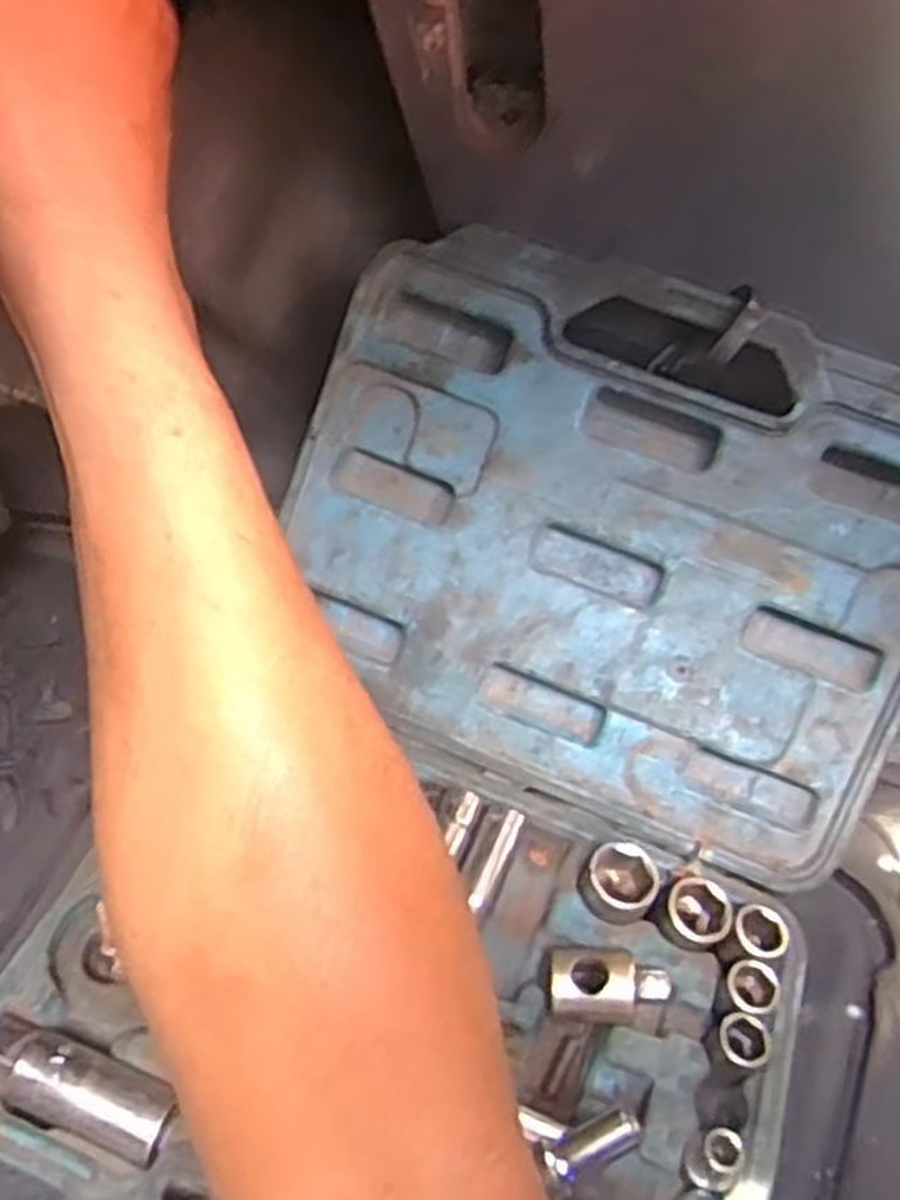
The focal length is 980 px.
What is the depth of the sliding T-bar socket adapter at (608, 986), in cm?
33.1
